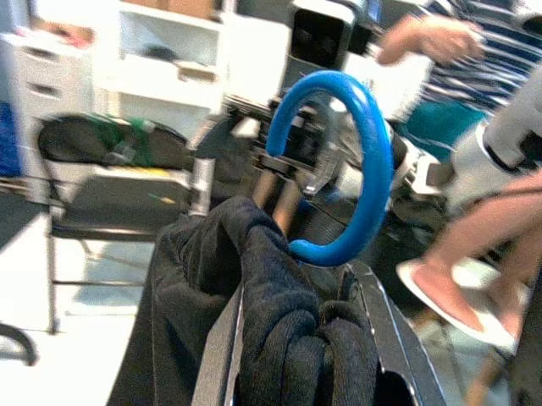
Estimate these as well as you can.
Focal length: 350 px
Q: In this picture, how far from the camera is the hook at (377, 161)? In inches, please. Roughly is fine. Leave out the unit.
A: 3
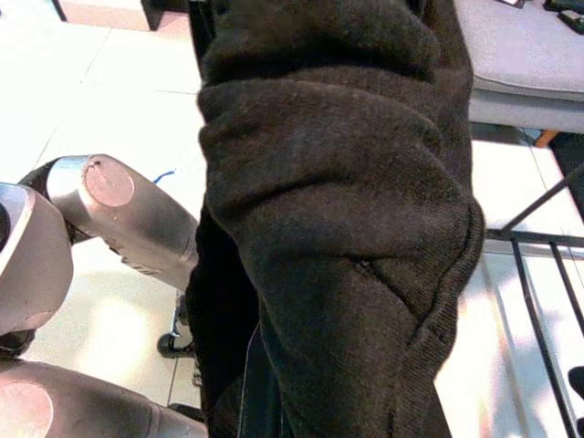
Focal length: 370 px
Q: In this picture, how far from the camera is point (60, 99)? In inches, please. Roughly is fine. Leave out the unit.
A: 44
